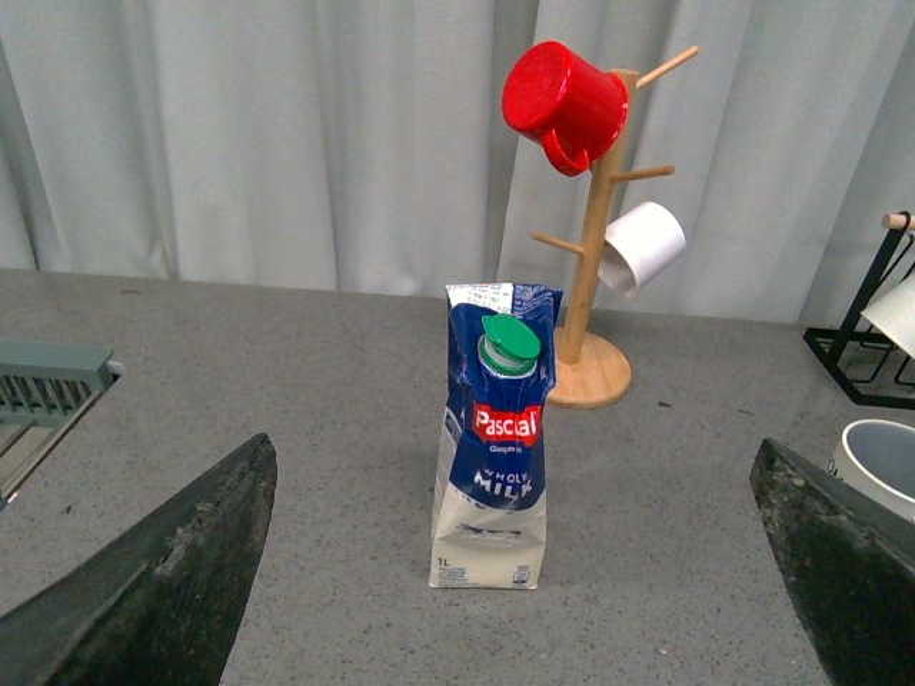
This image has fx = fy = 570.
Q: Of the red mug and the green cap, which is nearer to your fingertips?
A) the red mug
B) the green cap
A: B
